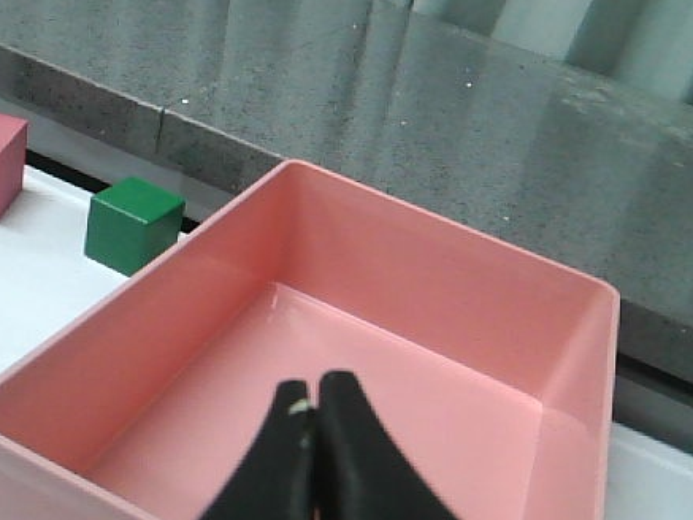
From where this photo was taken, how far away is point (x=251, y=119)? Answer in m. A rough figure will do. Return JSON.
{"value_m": 0.61}
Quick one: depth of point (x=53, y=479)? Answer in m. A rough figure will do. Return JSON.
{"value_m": 0.28}
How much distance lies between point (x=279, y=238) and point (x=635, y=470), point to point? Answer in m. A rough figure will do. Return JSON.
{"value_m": 0.28}
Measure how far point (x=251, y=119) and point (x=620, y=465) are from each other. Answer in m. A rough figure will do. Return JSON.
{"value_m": 0.36}
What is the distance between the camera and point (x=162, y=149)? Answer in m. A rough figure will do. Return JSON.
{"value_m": 0.59}
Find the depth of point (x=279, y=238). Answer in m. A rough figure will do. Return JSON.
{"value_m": 0.57}
